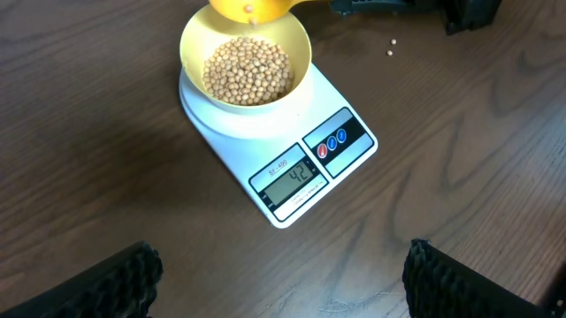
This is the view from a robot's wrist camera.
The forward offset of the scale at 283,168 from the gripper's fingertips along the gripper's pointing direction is 19 cm.
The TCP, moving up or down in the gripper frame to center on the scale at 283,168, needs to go 7 cm down.
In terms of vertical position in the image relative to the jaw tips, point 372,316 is further down.
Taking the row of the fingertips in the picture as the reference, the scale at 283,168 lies above it.
